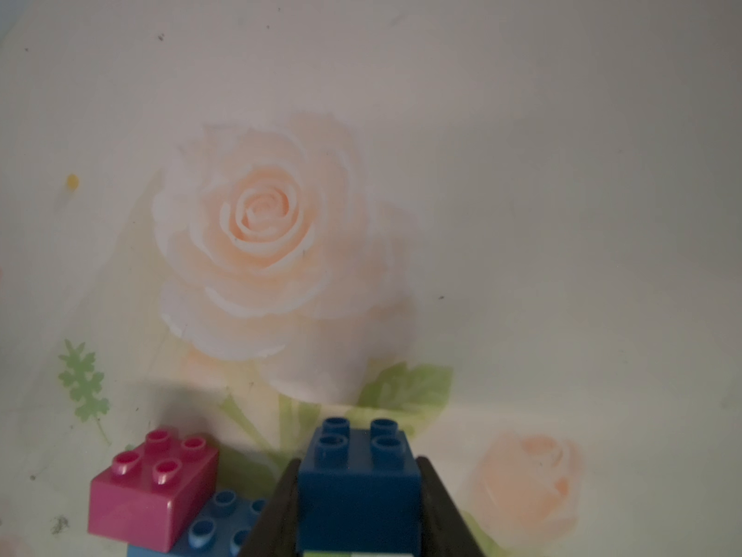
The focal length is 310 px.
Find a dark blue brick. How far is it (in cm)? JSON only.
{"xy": [357, 474], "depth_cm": 8.2}
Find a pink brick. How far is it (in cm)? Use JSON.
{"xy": [150, 492], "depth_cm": 11.7}
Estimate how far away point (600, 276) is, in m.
0.129
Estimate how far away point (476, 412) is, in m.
0.137
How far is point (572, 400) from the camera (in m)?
0.133
